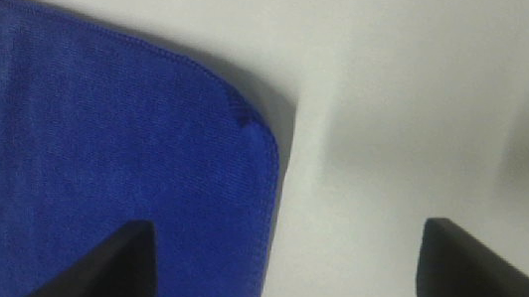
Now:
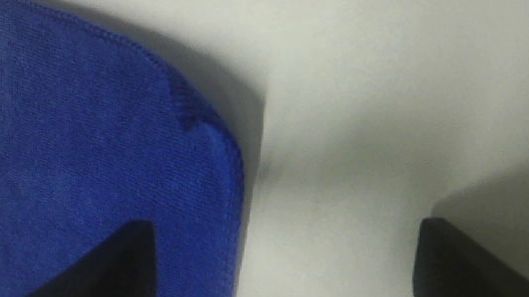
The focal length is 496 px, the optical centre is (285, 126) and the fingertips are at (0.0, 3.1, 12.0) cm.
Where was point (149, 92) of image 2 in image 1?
[199, 101]
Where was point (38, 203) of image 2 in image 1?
[91, 198]
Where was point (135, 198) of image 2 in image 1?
[183, 189]
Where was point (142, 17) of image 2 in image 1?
[196, 41]
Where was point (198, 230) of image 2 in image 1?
[237, 214]
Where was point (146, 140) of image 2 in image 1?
[195, 141]
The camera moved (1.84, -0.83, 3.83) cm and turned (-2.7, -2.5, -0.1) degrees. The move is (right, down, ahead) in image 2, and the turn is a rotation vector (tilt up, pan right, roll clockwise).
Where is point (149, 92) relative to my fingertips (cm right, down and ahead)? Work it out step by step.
In image 1: (199, 101)
Lens distortion: small
Without the rotation = (199, 101) rotated by (2.7, 2.5, 0.1) degrees = (221, 78)
Shift in x = 221 - 149 = 72 px
Pixels from centre = 221 - 285 = -64 px
Depth = (focal length × move right - pixels from centre × move ahead) / shift = (496 × 1.84 - (-64) × 3.83) / 72 = (912.64 - (-245.12)) / 72 = 1157.76 / 72 = 16.1 cm
Right of the camera = (x - centre x) × depth / focal length = (149 - 285) × 16.1 / 496 = -4.4 cm
Down from the camera = (y - centre y) × depth / focal length = (92 - 126) × 16.1 / 496 = -1.1 cm
From the fingertips = (right, down, depth) - fingertips = (-4.4, -1.1, 16.1) - (0.0, 3.1, 12.0) = (-4.4, -4.2, 4.1) cm
Between the fingers? no
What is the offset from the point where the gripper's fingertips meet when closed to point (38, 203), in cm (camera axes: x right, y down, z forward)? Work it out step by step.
In image 1: (91, 198)
Lens distortion: small
Without the rotation = (91, 198) rotated by (2.7, 2.5, 0.1) degrees = (116, 173)
Shift in x = 116 - 38 = 78 px
Pixels from centre = 116 - 285 = -169 px
Depth = (focal length × move right - pixels from centre × move ahead) / shift = (496 × 1.84 - (-169) × 3.83) / 78 = (912.64 - (-647.27)) / 78 = 1559.91 / 78 = 20.0 cm
Right of the camera = (x - centre x) × depth / focal length = (38 - 285) × 20.0 / 496 = -10.0 cm
Down from the camera = (y - centre y) × depth / focal length = (203 - 126) × 20.0 / 496 = 3.1 cm
From the fingertips = (right, down, depth) - fingertips = (-10.0, 3.1, 20.0) - (0.0, 3.1, 12.0) = (-10.0, 0.0, 8.0) cm
Between the fingers? no
